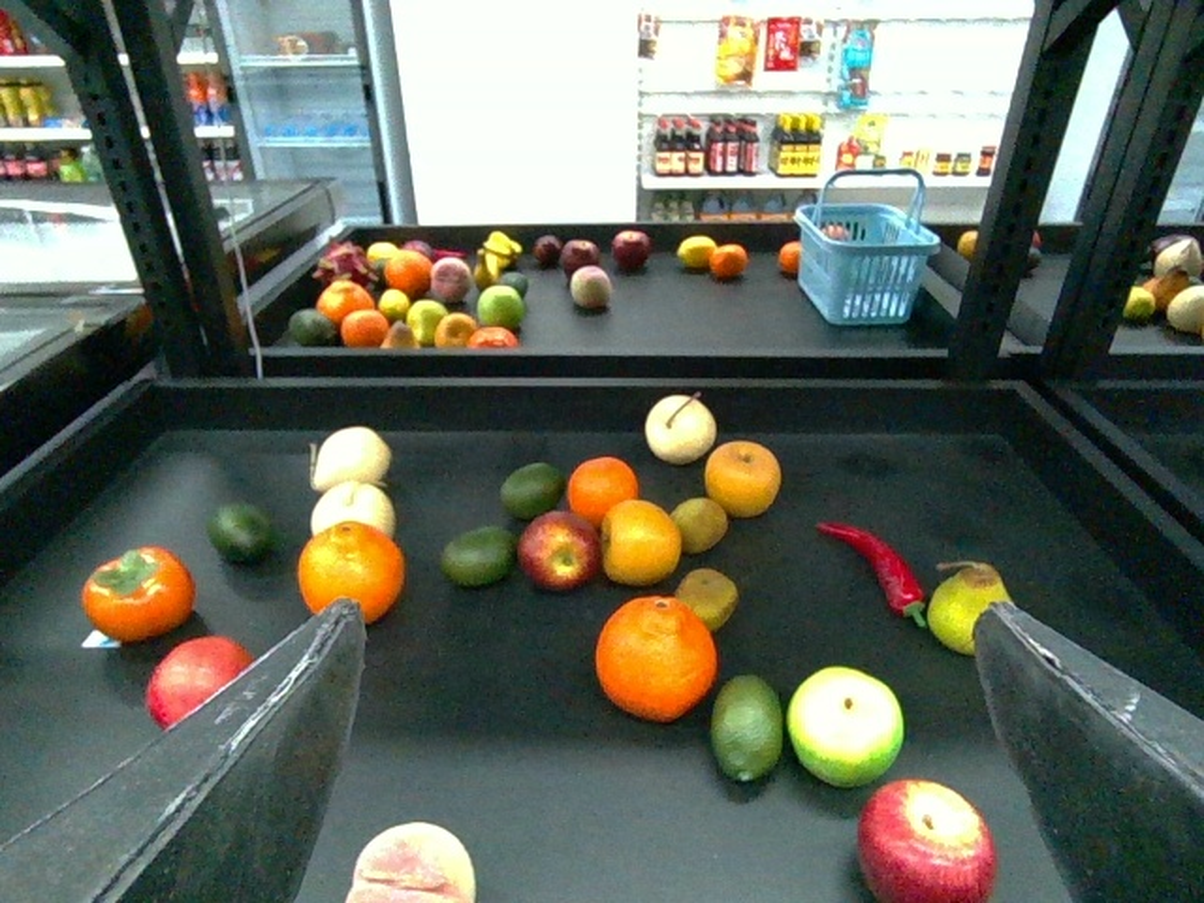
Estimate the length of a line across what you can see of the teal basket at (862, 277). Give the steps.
Real size ~ 26.7 cm
Opposite edges: (802, 247), (937, 247)
Size in pixels = 937 - 802 = 135 px
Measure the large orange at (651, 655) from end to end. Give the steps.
Real size ~ 9.9 cm
Opposite edges: (611, 615), (699, 702)
Size in pixels = sqrt((699 - 611)**2 + (702 - 615)**2) = 124 px
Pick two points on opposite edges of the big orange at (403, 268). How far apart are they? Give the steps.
Real size ~ 10.1 cm
Opposite edges: (386, 259), (429, 283)
Size in pixels = sqrt((429 - 386)**2 + (283 - 259)**2) = 49 px
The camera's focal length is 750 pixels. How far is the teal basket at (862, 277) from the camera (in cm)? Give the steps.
Depth = focal length * real size / size in pixels = 750 * 26.7 / 135 = 148.3 cm
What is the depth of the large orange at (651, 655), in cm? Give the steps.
Depth = focal length * real size / size in pixels = 750 * 9.9 / 124 = 59.9 cm
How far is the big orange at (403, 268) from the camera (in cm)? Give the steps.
Depth = focal length * real size / size in pixels = 750 * 10.1 / 49 = 154.6 cm
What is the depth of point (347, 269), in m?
1.594
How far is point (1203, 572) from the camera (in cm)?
67.8
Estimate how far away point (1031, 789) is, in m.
0.088
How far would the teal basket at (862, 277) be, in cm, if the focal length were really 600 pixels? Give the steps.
Depth = focal length * real size / size in pixels = 600 * 26.7 / 135 = 118.7 cm
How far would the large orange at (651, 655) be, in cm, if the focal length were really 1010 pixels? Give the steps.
Depth = focal length * real size / size in pixels = 1010 * 9.9 / 124 = 80.6 cm
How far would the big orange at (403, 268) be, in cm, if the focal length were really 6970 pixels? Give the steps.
Depth = focal length * real size / size in pixels = 6970 * 10.1 / 49 = 1436.7 cm
